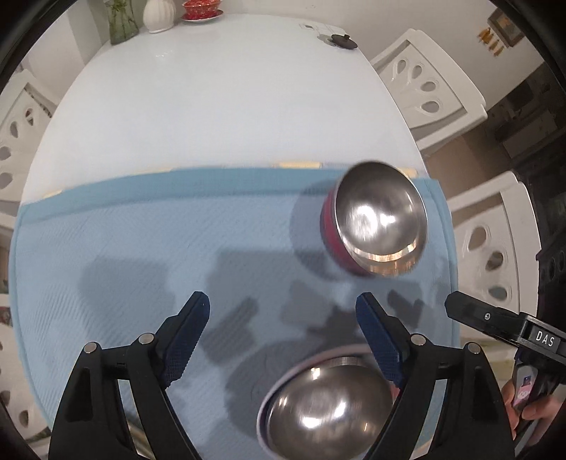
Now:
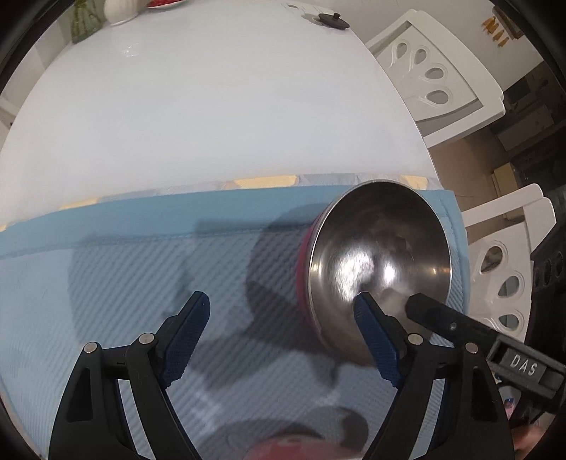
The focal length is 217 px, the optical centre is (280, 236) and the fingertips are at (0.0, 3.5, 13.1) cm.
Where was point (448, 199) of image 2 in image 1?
[433, 186]
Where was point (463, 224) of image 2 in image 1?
[447, 206]
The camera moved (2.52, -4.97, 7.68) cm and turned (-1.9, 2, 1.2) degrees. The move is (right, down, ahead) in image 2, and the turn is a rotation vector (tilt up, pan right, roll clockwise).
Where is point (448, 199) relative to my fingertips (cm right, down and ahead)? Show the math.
Match in image 1: (433, 186)
Lens distortion: significant, but it mostly cancels in the depth
Corrected for the turn = (433, 186) rotated by (1.9, -2, -1.2) degrees = (422, 177)
Shift in x = 422 - 448 = -26 px
Pixels from centre = 422 - 280 = 142 px
Depth = (focal length · move right - pixels from centre · move ahead) / shift = (217 · 2.52 - 142 · 7.68) / (-26) = (546.84 - 1090.56) / (-26) = -543.72 / (-26) = 20.9 cm
Right of the camera ≈ 21.1 cm
Down from the camera ≈ -4.7 cm
Offset = (right, down, depth) - fingertips = (21.1, -4.7, 20.9) - (0.0, 3.5, 13.1) = (21.1, -8.2, 7.8) cm
Between the fingers? no
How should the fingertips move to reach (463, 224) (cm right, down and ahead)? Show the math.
Match in image 1: (447, 206)
Lens distortion: too large to triangulate
Depth by eye ≈ 21.0 cm
Right of the camera ≈ 24.3 cm
Down from the camera ≈ -1.6 cm
Offset = (right, down, depth) - fingertips = (24.3, -1.6, 21.0) - (0.0, 3.5, 13.1) = (24.3, -5.1, 7.9) cm
Between the fingers? no
